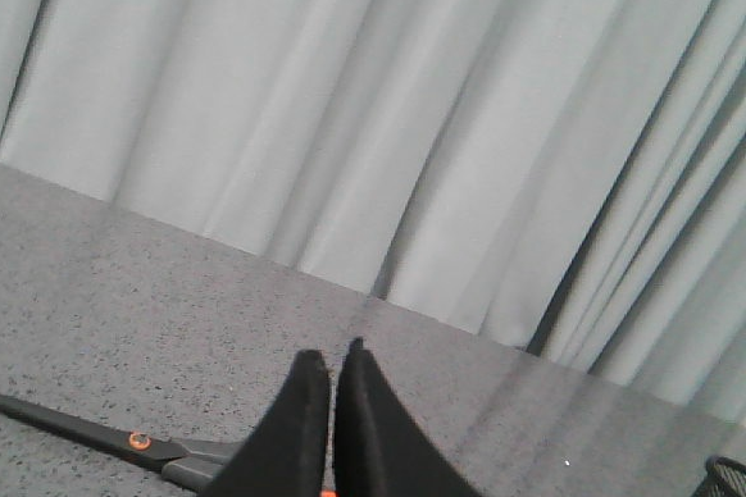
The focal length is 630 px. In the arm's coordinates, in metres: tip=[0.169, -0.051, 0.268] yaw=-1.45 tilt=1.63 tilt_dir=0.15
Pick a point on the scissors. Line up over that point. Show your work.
Scissors: pixel (189, 464)
Spot straight below the gripper: below the picture
Gap right in the picture ~ 0.001 m
Gap up in the picture ~ 0.163 m
Picture right, in the arm's axes = (cos(yaw), sin(yaw)) = (cos(-1.45), sin(-1.45)) = (0.121, -0.993)
Picture up, in the arm's axes = (-sin(yaw), cos(yaw)) = (0.993, 0.121)
Move = gap right * picture right + gap up * picture up = 0.001 * (0.121, -0.993) + 0.163 * (0.993, 0.121) = (0.162, 0.019) m
Goal = tip + move = (0.169, -0.051) + (0.162, 0.019) = (0.331, -0.032) m
Distance to move = sqrt(0.162**2 + 0.019**2) = 0.163 m
Lined up before the move (within 0.02 m)? 0.163 >= 0.02, so no
